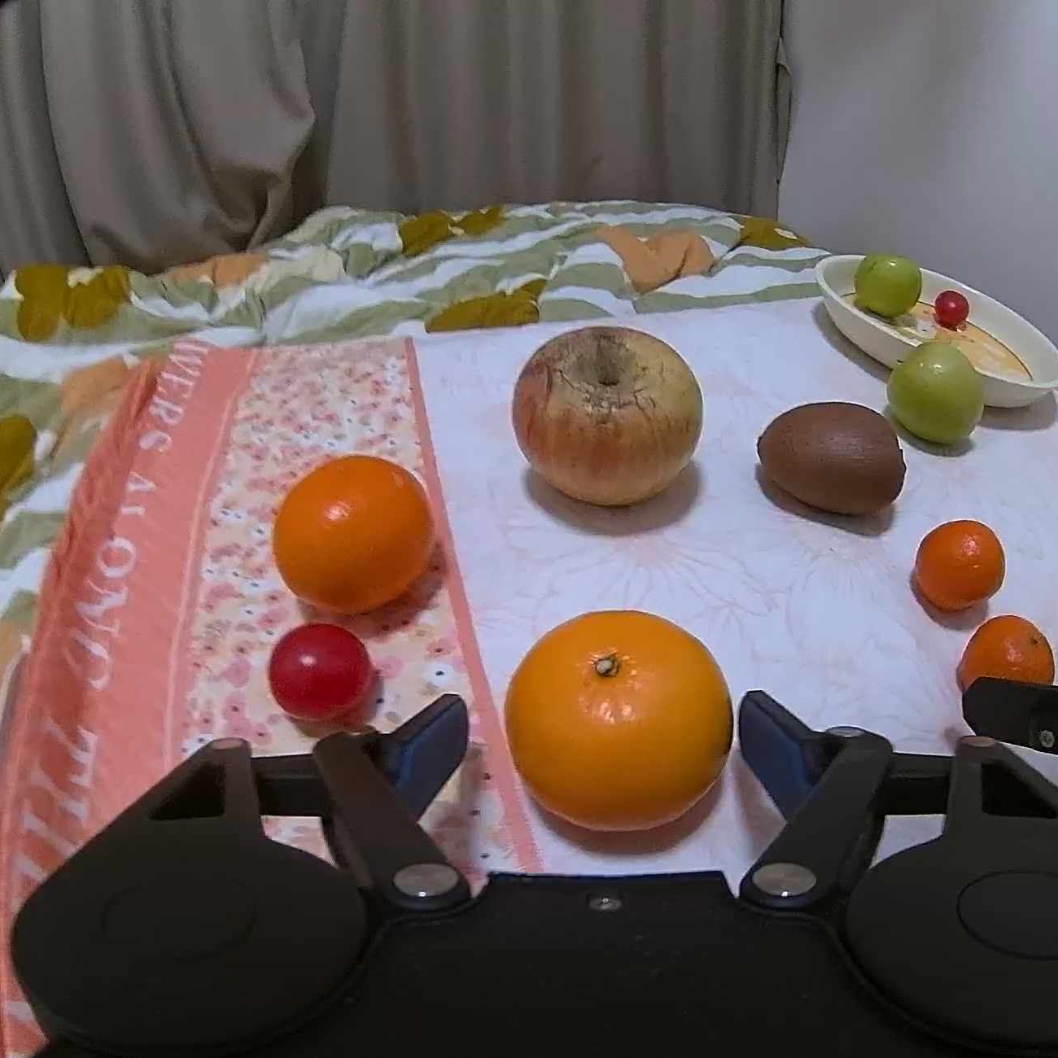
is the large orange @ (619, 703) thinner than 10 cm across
yes
